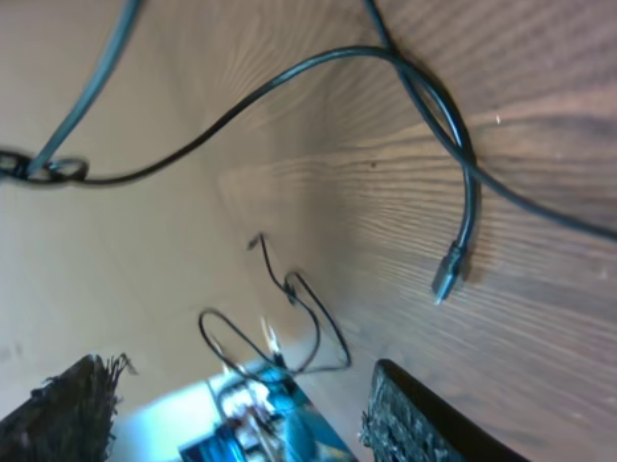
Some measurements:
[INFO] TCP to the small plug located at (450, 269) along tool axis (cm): 12.1
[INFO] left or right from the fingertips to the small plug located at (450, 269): right
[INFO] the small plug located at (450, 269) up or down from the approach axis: down
